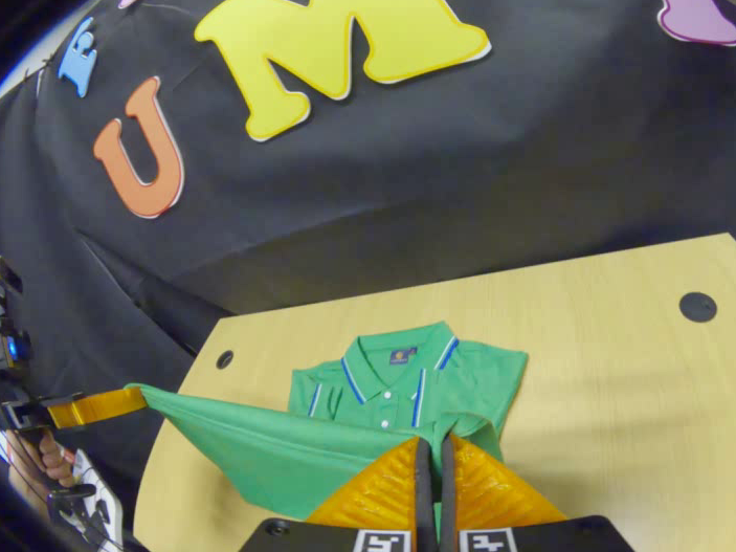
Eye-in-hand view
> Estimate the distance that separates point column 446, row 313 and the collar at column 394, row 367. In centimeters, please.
Just about 12.2cm.
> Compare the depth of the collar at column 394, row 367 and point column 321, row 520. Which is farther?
The collar at column 394, row 367 is deeper.
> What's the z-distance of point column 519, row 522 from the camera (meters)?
About 0.062m from the camera.
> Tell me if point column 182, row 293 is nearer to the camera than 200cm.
Yes
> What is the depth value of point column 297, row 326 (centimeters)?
Looks like 64.7cm.
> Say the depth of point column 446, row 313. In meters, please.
Close to 0.494m.
